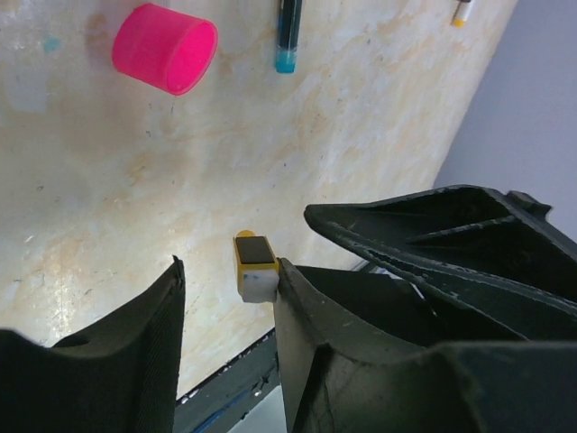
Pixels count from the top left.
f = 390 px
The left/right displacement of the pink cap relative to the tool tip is 0.02 m left.
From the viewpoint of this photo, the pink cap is 0.12 m away.
